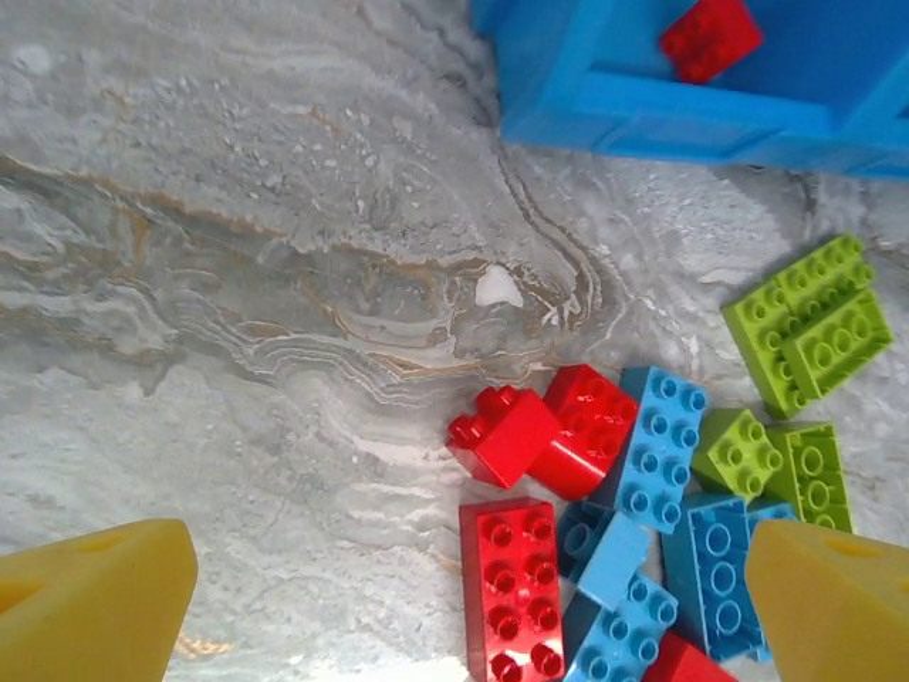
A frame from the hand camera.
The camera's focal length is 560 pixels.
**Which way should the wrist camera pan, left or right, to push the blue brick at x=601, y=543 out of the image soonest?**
left

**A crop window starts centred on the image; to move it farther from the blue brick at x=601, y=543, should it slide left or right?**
left

